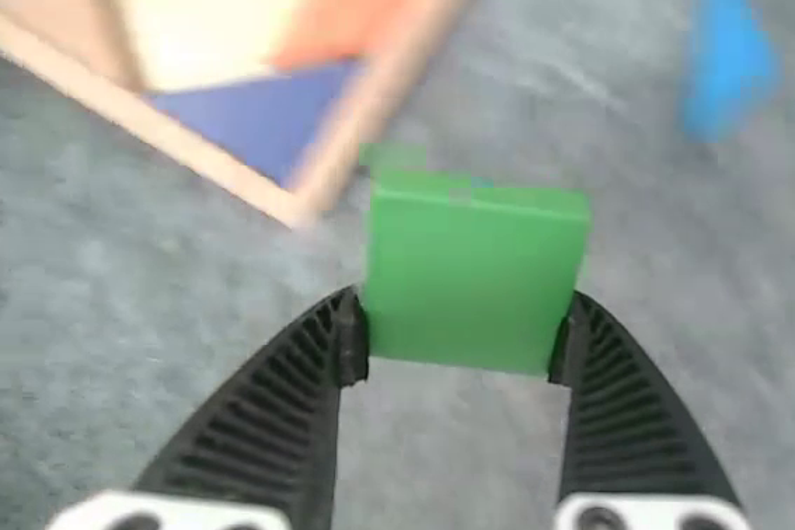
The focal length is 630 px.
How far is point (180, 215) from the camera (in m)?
0.206
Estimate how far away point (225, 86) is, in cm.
18.9
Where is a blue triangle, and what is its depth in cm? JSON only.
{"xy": [734, 63], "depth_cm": 20.0}
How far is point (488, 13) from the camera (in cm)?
19.7
